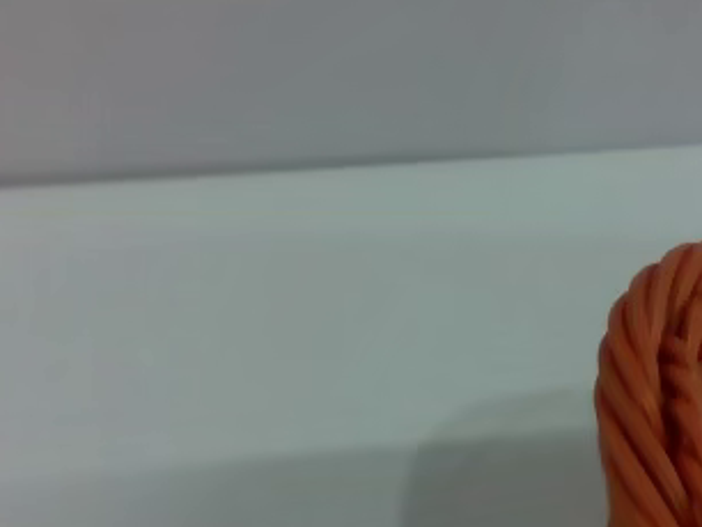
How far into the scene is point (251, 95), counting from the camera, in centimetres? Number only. 39
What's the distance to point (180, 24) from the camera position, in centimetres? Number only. 36
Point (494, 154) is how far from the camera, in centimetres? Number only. 42
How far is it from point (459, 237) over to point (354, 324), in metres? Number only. 0.04
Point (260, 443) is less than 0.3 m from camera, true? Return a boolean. False
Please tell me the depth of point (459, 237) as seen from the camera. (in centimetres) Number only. 40
